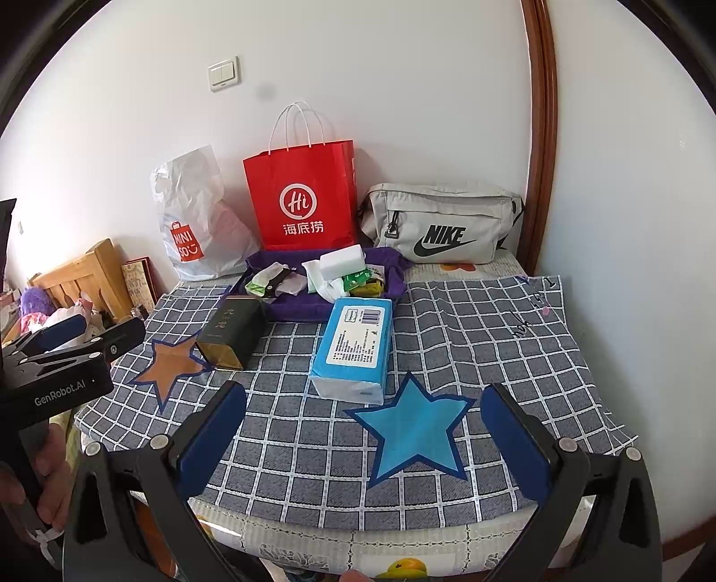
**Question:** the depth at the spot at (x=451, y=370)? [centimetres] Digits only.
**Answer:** 37.3

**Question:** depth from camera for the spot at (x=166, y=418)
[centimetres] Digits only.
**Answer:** 32.5

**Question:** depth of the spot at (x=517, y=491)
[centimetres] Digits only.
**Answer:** 22.9

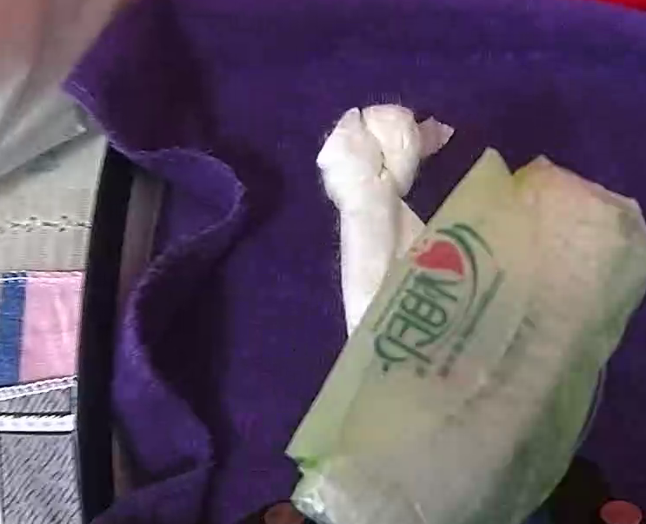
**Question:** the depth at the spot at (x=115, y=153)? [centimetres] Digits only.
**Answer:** 15.1

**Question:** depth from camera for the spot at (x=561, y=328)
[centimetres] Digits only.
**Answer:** 7.2

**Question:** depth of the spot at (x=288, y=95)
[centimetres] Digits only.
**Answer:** 17.9

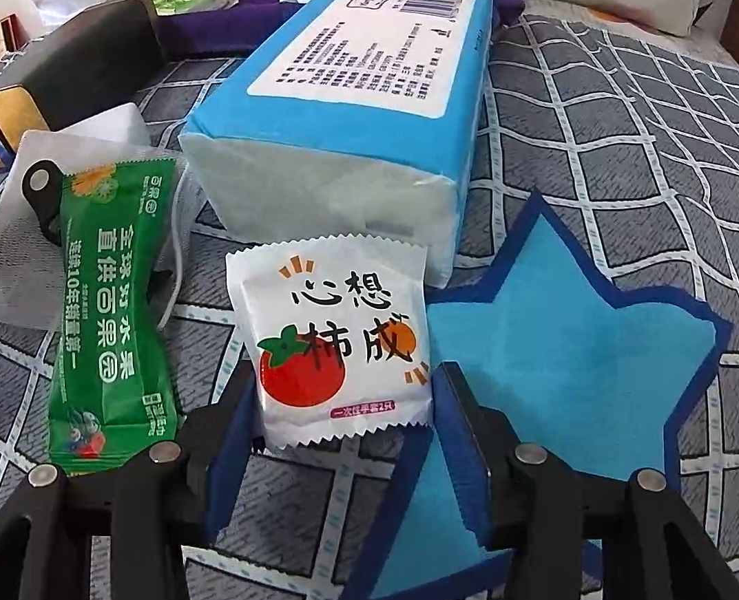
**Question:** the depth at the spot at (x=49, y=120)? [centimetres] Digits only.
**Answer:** 17.3

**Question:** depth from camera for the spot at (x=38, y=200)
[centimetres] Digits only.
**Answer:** 14.0

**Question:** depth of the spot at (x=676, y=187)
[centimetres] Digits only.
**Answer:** 15.8

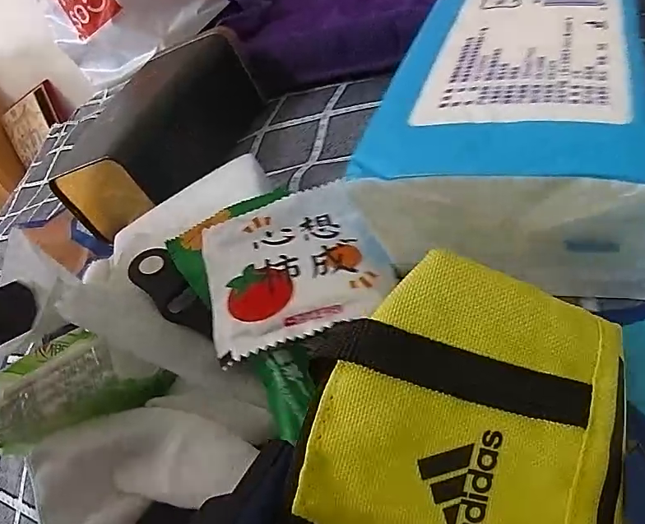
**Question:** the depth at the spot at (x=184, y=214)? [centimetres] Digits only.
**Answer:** 21.7

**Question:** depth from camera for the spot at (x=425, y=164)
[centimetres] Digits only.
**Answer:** 13.4

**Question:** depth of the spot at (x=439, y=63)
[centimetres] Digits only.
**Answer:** 16.3

